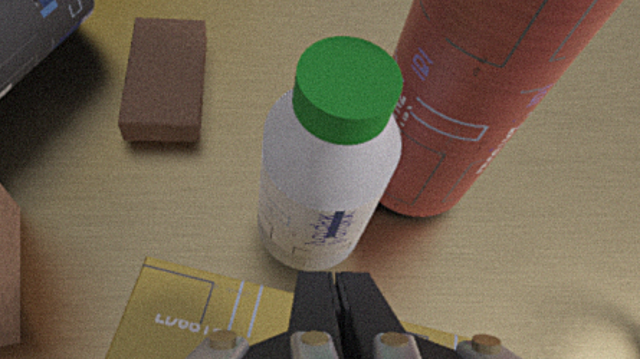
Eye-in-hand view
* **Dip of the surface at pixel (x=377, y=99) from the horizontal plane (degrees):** 0 degrees
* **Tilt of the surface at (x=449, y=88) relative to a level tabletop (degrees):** 90 degrees
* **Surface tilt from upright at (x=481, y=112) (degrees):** 0 degrees
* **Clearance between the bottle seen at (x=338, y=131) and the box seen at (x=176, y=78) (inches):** 1.6 in
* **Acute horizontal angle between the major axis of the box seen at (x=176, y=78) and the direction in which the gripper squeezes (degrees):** 87 degrees
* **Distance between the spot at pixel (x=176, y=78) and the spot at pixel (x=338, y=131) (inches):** 5.0 in
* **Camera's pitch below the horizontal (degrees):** 60 degrees
